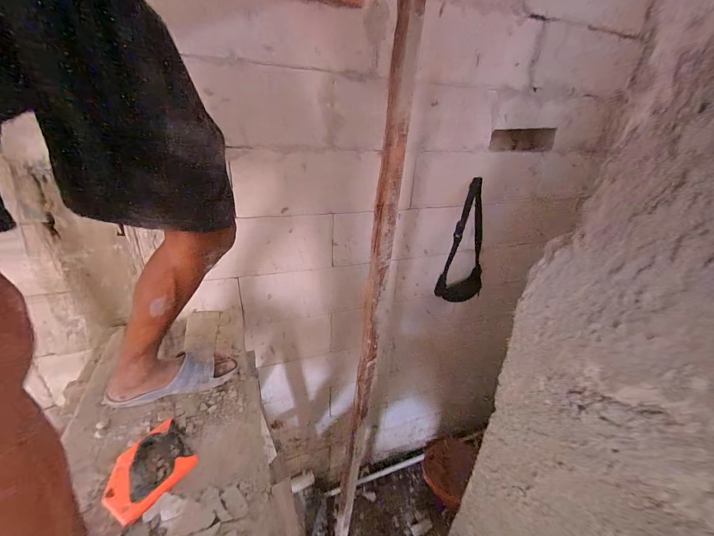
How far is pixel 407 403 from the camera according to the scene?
1660 millimetres

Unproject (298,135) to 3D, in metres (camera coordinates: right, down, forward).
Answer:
(-0.179, -0.405, 0.924)

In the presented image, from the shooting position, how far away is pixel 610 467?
8.93 inches

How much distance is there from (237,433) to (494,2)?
1487mm

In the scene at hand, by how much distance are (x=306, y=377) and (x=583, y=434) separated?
1.23 metres

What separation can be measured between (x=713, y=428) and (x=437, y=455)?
73.46 inches

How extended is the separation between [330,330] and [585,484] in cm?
108.8

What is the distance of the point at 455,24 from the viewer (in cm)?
100.0

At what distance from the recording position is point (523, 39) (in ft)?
3.71

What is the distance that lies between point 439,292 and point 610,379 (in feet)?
3.77

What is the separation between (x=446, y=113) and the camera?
1.14m

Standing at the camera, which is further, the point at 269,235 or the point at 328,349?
the point at 328,349

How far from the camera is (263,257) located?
1024 millimetres

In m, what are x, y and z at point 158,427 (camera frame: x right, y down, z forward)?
(-0.402, 0.324, 0.612)

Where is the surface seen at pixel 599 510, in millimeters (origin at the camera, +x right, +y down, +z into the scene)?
(193, 193, 240)

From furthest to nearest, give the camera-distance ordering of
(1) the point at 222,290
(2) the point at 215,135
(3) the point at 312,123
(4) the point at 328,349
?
(4) the point at 328,349 > (1) the point at 222,290 > (3) the point at 312,123 > (2) the point at 215,135

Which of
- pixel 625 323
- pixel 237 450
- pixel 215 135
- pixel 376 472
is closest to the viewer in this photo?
pixel 625 323

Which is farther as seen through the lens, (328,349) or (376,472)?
(376,472)

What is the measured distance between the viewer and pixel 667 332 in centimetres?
18.2

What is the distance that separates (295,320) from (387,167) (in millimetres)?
820

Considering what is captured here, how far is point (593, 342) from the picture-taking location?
225 millimetres

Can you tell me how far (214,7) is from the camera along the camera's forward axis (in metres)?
0.75
